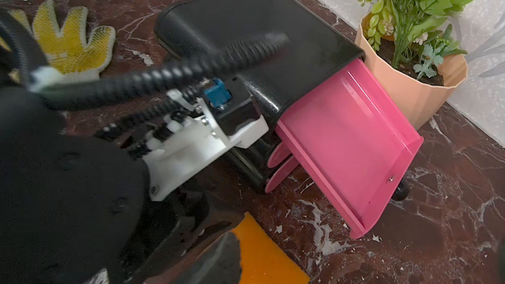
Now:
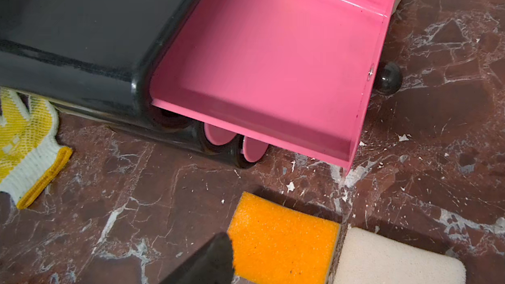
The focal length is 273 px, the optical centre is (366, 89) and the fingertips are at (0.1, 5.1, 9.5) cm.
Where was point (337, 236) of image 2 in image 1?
out of view
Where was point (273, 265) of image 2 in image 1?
out of view
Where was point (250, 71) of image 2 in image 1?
[325, 134]
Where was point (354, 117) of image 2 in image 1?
[367, 202]
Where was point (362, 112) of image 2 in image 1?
[379, 203]
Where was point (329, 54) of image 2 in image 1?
[370, 152]
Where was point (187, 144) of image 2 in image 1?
[252, 153]
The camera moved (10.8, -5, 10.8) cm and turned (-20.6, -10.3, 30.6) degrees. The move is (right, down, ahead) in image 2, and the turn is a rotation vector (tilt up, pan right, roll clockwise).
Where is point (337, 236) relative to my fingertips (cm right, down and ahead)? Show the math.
Same point in image 1: out of view, so can't triangulate
Depth by eye ~ 27.7 cm
Right of the camera ~ -2.9 cm
Down from the camera ~ 13.9 cm
From the fingertips = (right, down, depth) - fingertips = (-2.9, 13.9, 27.7) - (0.1, 5.1, 9.5) = (-3.0, 8.8, 18.2) cm
Between the fingers? no
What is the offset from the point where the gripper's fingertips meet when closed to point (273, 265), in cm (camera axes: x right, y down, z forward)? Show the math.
Same point in image 1: out of view, so can't triangulate
Depth by eye ~ 26.6 cm
Right of the camera ~ -9.0 cm
Down from the camera ~ 16.0 cm
From the fingertips = (right, down, depth) - fingertips = (-9.0, 16.0, 26.6) - (0.1, 5.1, 9.5) = (-9.1, 10.9, 17.1) cm
Between the fingers? no
